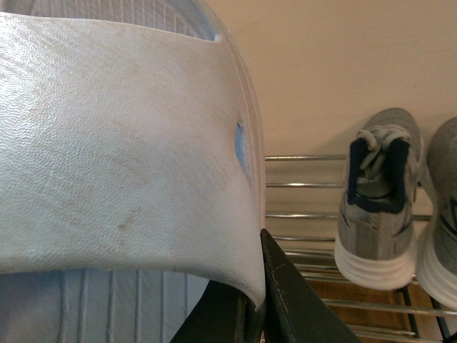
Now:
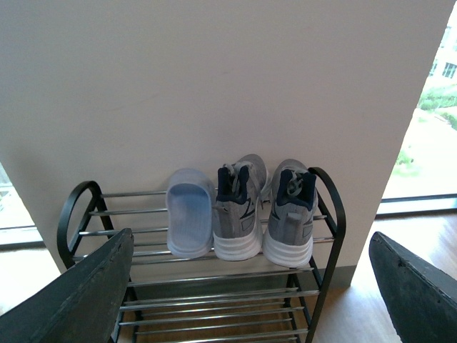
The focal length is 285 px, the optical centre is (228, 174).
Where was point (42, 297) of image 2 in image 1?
on the gripper
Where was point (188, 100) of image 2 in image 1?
[303, 28]
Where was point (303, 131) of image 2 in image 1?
out of view
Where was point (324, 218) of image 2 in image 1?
out of view
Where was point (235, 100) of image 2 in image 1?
[383, 21]
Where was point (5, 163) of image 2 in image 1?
hidden
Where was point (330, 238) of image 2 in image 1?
out of view
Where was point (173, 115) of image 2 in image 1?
[279, 53]
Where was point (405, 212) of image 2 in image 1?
out of view
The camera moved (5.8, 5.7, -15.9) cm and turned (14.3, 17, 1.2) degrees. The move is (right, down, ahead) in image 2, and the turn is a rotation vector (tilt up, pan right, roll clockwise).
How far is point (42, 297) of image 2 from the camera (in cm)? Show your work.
In image 1: it moves with the camera, so can't triangulate
Depth by eye ≈ 6.5 cm
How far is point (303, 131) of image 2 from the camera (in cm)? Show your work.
In image 1: out of view, so can't triangulate
Depth by eye ≈ 61.9 cm
